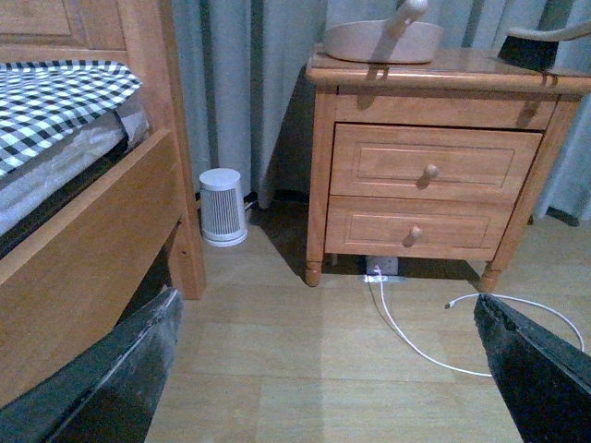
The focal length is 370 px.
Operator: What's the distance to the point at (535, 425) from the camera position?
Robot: It's 3 inches away.
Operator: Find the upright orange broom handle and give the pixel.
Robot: There isn't an upright orange broom handle in this view.
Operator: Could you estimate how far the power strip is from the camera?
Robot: The camera is 37 inches from the power strip.
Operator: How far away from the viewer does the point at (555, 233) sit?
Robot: Depth: 44 inches.
